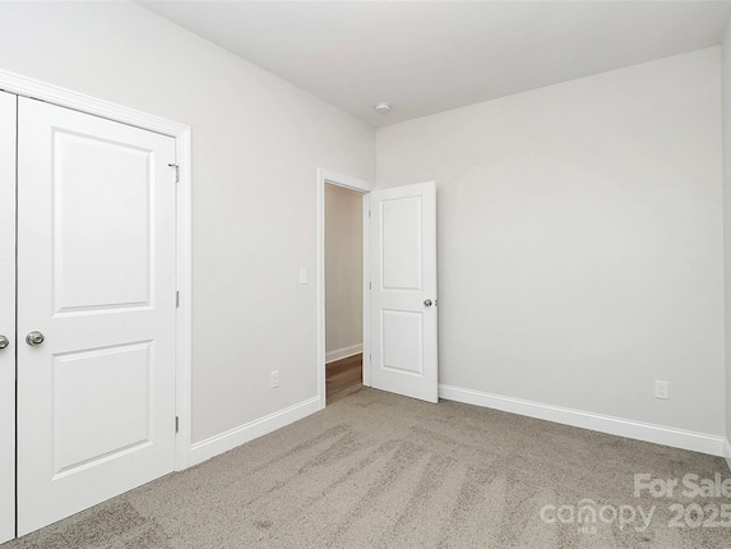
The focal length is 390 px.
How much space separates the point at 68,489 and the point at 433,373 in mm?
2725

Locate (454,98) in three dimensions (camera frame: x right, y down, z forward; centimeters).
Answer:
(79, -155, 346)

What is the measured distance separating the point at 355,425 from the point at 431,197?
2.09 meters

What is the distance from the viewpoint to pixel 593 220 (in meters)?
3.05

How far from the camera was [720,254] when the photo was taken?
2.62m

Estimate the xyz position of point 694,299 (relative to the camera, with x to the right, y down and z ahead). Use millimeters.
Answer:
(2237, 169, 2700)

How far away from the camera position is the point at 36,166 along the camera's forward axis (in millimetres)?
1806

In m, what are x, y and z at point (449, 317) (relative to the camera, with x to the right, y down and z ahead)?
(0.80, 0.41, 3.75)

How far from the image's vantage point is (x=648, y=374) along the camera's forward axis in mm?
2868

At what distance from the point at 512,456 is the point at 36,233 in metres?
2.98

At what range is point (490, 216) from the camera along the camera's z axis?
352 cm

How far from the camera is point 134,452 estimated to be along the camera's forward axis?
2.18m

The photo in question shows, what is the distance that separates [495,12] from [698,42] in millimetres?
1461

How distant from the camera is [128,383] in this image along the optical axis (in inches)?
84.8

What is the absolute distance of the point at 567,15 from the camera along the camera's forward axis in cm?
233

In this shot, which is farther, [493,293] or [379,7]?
[493,293]

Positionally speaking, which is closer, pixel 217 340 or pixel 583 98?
pixel 217 340

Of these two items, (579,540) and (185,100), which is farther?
(185,100)

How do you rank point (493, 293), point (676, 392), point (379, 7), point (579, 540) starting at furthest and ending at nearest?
point (493, 293) → point (676, 392) → point (379, 7) → point (579, 540)

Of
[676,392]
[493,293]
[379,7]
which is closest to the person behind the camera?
[379,7]

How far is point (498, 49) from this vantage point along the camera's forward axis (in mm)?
2667

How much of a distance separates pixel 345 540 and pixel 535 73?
332cm

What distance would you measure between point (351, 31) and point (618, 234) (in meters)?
2.38
